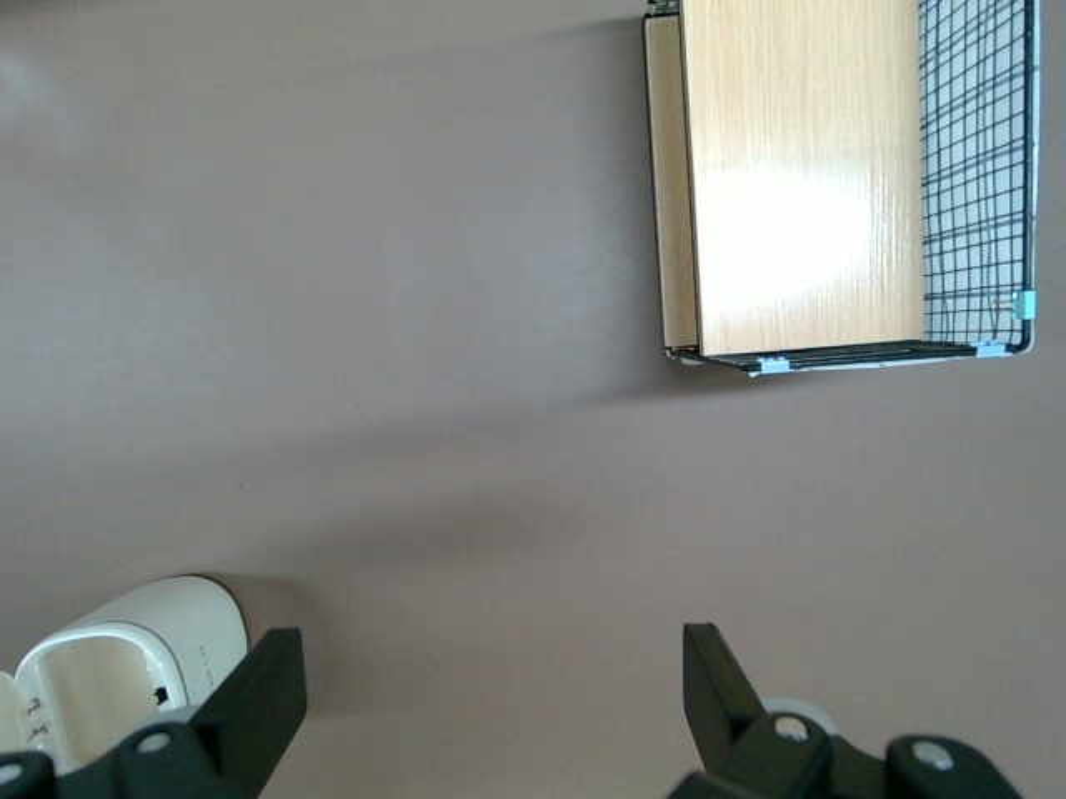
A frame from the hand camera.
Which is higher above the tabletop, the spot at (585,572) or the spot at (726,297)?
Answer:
spot at (726,297)
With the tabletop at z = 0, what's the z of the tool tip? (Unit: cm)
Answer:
45.4
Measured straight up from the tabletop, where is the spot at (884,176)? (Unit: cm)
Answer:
15.7
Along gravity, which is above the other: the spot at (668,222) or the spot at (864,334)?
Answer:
spot at (864,334)
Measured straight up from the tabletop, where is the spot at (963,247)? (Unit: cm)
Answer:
19.6
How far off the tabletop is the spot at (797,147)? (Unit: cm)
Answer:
15.7
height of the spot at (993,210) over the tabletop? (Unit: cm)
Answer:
21.9
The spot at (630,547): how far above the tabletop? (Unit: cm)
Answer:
0.0
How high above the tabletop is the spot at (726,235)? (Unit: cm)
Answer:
15.7
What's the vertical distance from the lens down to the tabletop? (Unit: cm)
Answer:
60.3
